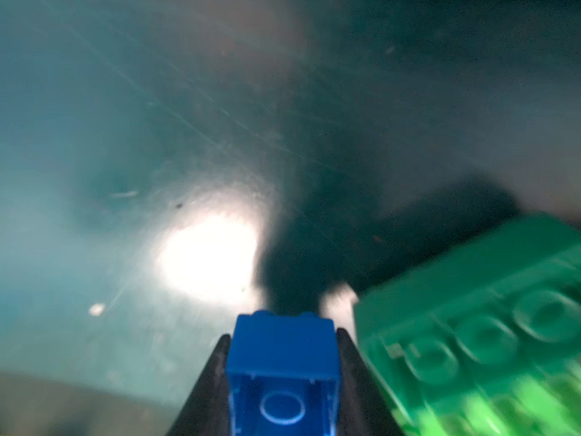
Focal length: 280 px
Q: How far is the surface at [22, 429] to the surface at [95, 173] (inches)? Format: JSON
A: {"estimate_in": 6.7}
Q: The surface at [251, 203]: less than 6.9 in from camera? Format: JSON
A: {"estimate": true}
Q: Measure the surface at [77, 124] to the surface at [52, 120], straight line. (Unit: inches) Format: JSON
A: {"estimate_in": 0.4}
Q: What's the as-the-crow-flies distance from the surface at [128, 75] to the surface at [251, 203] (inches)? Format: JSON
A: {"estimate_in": 2.3}
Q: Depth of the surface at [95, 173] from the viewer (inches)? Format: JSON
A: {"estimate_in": 4.0}
